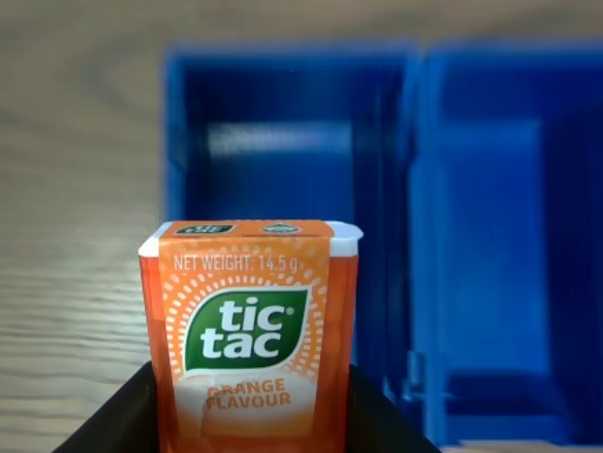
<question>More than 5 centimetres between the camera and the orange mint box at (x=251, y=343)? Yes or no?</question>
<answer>Yes.</answer>
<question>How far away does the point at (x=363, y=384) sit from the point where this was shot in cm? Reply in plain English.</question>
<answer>I'd say 8.6 centimetres.</answer>
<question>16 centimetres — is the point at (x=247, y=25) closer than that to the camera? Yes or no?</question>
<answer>No.</answer>
